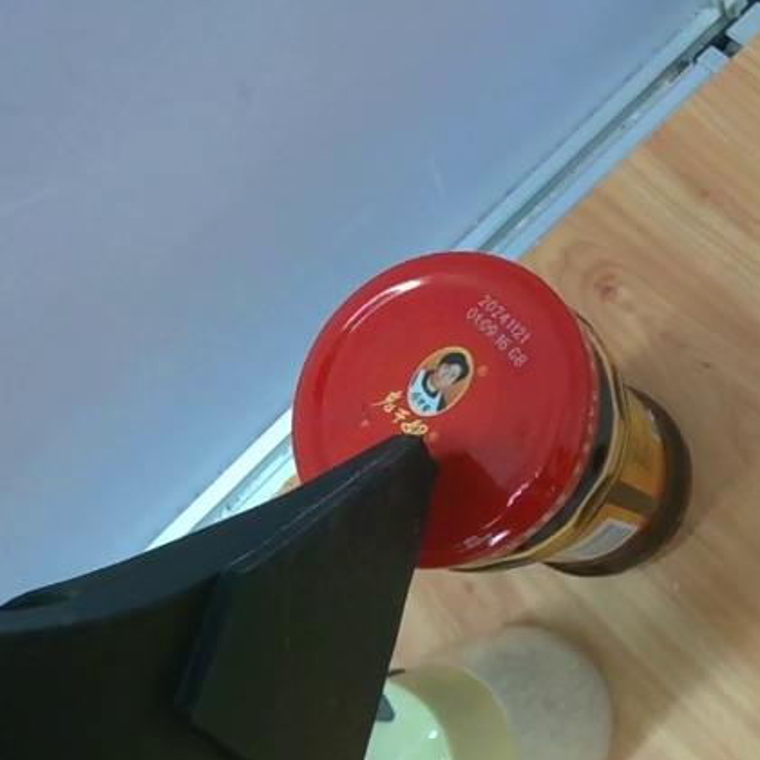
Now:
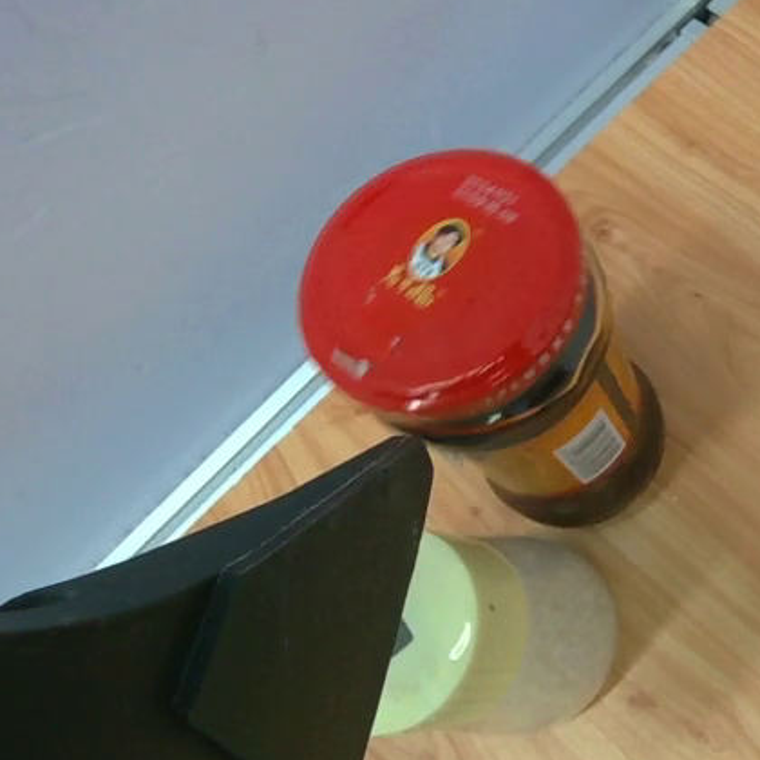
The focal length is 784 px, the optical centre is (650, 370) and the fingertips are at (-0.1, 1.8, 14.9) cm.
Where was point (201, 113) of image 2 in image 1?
[174, 171]
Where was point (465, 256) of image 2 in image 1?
[467, 395]
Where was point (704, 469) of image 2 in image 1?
[707, 554]
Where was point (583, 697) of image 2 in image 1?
out of view
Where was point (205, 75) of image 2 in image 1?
[177, 133]
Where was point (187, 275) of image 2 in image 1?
[167, 328]
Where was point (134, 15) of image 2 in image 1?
[97, 79]
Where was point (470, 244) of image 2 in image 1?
[473, 382]
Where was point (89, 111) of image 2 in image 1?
[53, 178]
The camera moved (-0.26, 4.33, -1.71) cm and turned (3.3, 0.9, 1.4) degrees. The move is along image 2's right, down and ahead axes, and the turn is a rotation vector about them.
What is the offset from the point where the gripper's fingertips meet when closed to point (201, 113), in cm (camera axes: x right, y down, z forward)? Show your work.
Same point in image 1: (174, 171)
Lens distortion: small
Corrected for the turn = (174, 171) rotated by (-3.3, -0.9, -1.4) degrees = (159, 228)
Disparity in y = 228 - 113 = 115 px
Pixels from centre = 228 - 370 = -142 px
Depth = (focal length * move down - pixels from centre * move ahead) / disparity = (784 * 4.33 - (-142) * (-1.71)) / 115 = (3394.72 - 242.82) / 115 = 3151.9 / 115 = 27.4 cm
Right of the camera: about -15.9 cm
Down from the camera: about -9.1 cm
Offset = (right, down, depth) - fingertips = (-15.9, -9.1, 27.4) - (-0.1, 1.8, 14.9) = (-15.8, -10.9, 12.5) cm
Would the fingertips close on that exact spot? no
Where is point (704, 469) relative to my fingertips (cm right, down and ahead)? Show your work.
Same point in image 1: (707, 554)
Lens distortion: small
Corrected for the turn = (707, 554) rotated by (-3.3, -0.9, -1.4) degrees = (701, 601)
Disparity in y = 601 - 469 = 132 px
Pixels from centre = 601 - 370 = 231 px
Depth = (focal length * move down - pixels from centre * move ahead) / disparity = (784 * 4.33 - 231 * (-1.71)) / 132 = (3394.72 - (-395.01)) / 132 = 3789.73 / 132 = 28.7 cm
Right of the camera = (x - centre x) * depth / focal length = (704 - 650) * 28.7 / 784 = 2.0 cm
Down from the camera = (y - centre y) * depth / focal length = (469 - 370) * 28.7 / 784 = 3.6 cm
Offset = (right, down, depth) - fingertips = (2.0, 3.6, 28.7) - (-0.1, 1.8, 14.9) = (2.1, 1.8, 13.8) cm
Would the fingertips close on that exact spot? no
